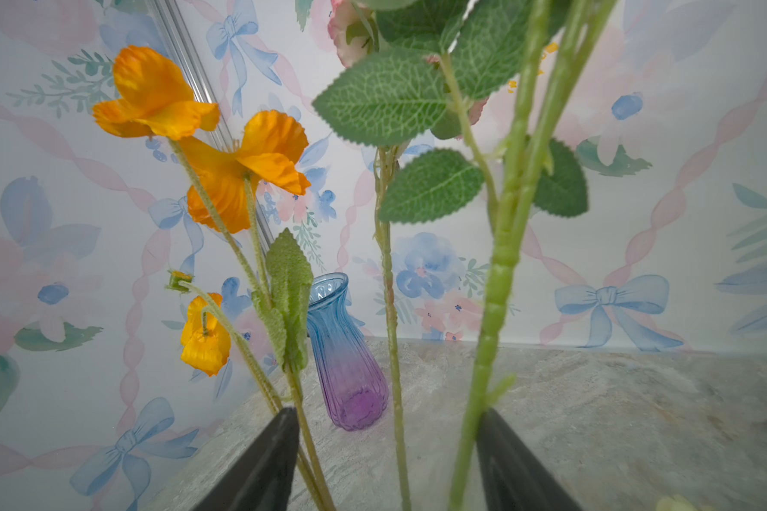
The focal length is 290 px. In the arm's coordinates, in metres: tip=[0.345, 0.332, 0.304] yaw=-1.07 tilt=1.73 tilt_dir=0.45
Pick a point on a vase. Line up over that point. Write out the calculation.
Vase: pixel (353, 381)
Where the gripper would land: below the picture
Offset right in the picture ≈ -0.113 m
Offset up in the picture ≈ 0.307 m
Picture right, in the arm's axes = (cos(yaw), sin(yaw)) = (cos(-1.07), sin(-1.07)) = (0.480, -0.877)
Picture up, in the arm's axes = (-sin(yaw), cos(yaw)) = (0.877, 0.480)
Move = offset right × picture right + offset up × picture up = -0.113 × (0.480, -0.877) + 0.307 × (0.877, 0.480) = (0.215, 0.246) m
Target = tip + move = (0.345, 0.332) + (0.215, 0.246) = (0.560, 0.578) m
Distance to move = √(0.215² + 0.246²) = 0.327 m
Lined up already (within 0.02 m)? 0.327 ≥ 0.02, so no
